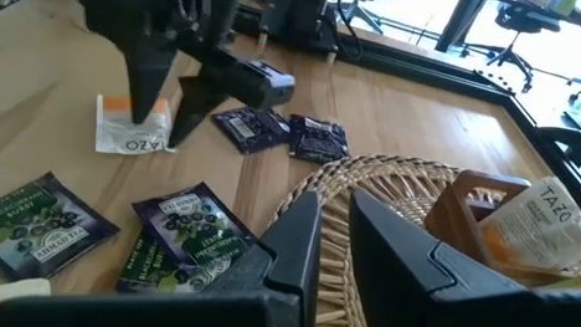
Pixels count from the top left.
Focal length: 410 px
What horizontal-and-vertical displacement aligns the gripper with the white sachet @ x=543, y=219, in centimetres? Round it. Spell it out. right eighteen centimetres / down eleven centimetres
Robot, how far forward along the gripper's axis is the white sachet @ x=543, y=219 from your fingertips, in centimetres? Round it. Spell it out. eighteen centimetres
